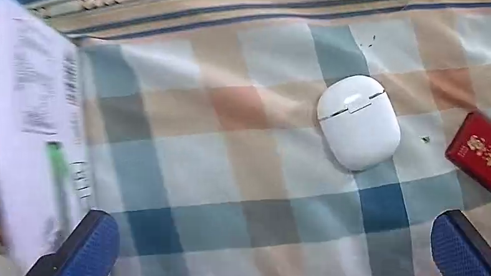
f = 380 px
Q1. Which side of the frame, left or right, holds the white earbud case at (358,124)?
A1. Right.

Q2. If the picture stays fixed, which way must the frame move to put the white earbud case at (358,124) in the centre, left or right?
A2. Right.

